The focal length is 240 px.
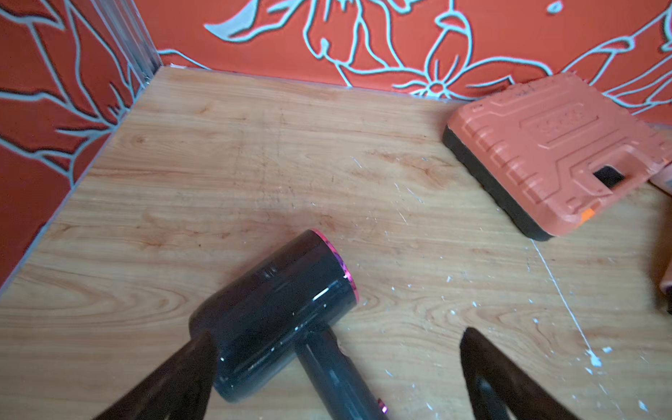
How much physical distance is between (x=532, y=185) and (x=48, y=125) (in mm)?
556

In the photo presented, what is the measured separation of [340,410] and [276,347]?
57mm

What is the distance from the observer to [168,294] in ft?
0.757

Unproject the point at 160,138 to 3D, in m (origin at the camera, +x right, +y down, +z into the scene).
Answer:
(-0.232, -0.089, 0.320)

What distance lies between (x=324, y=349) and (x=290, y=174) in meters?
0.199

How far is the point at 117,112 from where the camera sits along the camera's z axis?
1.190 ft

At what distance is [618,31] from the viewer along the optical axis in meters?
0.353

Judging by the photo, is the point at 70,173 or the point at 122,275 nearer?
the point at 122,275

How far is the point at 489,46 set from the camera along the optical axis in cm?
37.4

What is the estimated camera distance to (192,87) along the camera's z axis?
372 millimetres

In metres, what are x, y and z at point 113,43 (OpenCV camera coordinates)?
(-0.321, -0.225, 0.344)

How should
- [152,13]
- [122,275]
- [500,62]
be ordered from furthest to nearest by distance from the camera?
[500,62]
[152,13]
[122,275]

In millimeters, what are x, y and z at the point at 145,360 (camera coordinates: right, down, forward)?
(-159, 117, 205)

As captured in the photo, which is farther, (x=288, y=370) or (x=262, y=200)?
(x=262, y=200)

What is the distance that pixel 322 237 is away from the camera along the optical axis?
0.644 ft

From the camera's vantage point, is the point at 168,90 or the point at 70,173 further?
the point at 168,90

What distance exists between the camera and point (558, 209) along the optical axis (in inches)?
10.04

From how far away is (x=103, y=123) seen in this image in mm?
345

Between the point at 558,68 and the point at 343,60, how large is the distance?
358mm

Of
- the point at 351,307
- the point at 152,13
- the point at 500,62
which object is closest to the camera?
the point at 351,307

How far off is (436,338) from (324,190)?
190 mm

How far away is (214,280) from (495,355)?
9.34 inches

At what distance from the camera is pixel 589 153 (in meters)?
0.300
